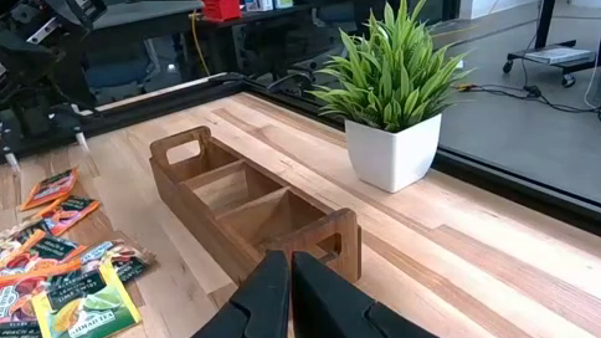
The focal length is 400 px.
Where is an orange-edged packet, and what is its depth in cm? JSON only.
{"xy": [56, 185], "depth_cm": 51.3}
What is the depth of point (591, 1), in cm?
385.7
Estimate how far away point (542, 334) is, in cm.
24.0
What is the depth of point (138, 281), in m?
0.34
